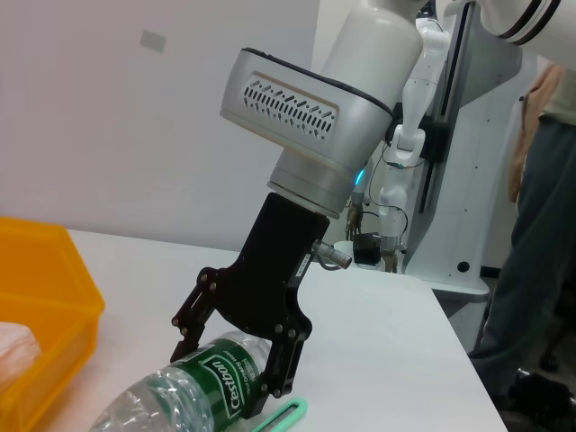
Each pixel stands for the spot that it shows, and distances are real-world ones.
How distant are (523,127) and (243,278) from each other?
5.821 feet

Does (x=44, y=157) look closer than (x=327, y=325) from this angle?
No

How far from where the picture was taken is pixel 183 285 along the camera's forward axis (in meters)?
0.63

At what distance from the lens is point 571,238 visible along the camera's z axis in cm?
138.0

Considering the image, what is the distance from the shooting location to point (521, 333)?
1.46m

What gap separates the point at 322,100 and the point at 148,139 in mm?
455

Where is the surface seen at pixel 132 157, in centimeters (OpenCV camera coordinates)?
(-19.9, -8.0, 73.5)

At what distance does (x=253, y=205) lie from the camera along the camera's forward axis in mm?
756

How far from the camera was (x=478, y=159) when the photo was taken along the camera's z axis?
6.158 feet

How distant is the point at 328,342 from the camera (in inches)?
21.51

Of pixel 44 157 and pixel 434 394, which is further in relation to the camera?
pixel 44 157

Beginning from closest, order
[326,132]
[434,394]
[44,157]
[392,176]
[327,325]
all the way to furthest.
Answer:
[326,132] → [434,394] → [327,325] → [44,157] → [392,176]

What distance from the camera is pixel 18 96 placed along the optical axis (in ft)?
2.33

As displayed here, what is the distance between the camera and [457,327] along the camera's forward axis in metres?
1.98

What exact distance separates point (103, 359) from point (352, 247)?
1783 millimetres

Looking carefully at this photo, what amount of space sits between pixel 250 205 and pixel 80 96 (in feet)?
0.85

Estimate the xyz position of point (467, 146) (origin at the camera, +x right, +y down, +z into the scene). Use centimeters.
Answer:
(62.8, -24.2, 186.9)
